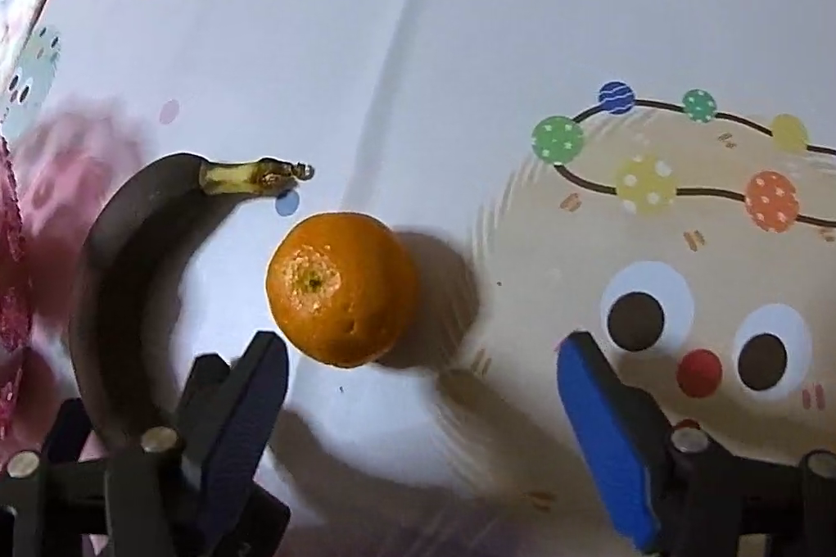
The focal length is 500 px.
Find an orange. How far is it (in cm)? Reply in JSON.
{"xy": [341, 278], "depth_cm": 13.2}
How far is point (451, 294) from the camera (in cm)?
15.8
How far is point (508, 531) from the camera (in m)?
0.13
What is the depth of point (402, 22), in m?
0.19
